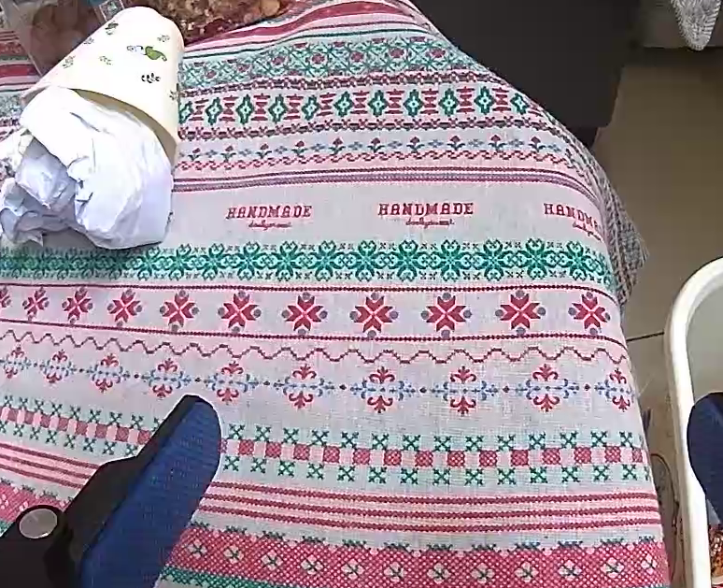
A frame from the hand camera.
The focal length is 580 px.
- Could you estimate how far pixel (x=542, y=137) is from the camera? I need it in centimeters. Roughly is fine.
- around 26 cm
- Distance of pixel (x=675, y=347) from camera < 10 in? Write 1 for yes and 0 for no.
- 1
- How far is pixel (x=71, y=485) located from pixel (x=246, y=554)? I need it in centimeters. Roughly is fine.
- around 8 cm
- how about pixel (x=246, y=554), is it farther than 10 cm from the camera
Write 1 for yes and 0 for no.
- 1
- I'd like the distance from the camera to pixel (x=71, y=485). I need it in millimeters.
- around 211 mm
